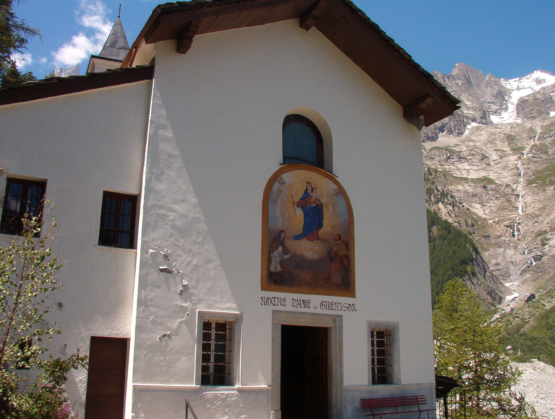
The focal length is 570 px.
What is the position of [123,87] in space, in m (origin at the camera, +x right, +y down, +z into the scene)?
(-3.00, -2.36, 11.10)

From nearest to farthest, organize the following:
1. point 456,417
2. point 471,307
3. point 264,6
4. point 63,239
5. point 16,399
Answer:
point 16,399 < point 63,239 < point 264,6 < point 456,417 < point 471,307

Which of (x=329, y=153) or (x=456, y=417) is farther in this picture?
(x=456, y=417)

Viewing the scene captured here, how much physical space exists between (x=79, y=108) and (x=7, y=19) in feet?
26.2

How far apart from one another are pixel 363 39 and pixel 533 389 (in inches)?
995

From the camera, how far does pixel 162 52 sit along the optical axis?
11.3 m

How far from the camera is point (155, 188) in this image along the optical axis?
1071cm

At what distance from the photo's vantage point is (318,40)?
13828 mm

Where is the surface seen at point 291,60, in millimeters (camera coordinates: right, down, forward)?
(335, -3452, 13258)

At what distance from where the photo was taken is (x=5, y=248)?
900 cm

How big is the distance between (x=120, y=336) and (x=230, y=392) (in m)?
2.22

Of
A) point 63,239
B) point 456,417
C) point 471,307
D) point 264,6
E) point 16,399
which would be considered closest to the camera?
point 16,399

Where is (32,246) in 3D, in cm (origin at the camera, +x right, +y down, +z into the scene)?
(-415, 62, 966)

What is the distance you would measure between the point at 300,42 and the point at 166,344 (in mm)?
7627

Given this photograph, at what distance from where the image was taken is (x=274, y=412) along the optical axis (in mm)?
10820

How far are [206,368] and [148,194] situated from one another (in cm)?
343

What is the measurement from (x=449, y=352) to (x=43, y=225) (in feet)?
89.0

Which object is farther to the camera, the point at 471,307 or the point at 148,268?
the point at 471,307

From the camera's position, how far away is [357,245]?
1288 centimetres

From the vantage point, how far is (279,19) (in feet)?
42.7

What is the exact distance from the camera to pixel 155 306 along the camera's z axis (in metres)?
10.2

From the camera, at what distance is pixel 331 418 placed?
11.8m

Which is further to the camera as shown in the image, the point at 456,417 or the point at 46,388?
the point at 456,417
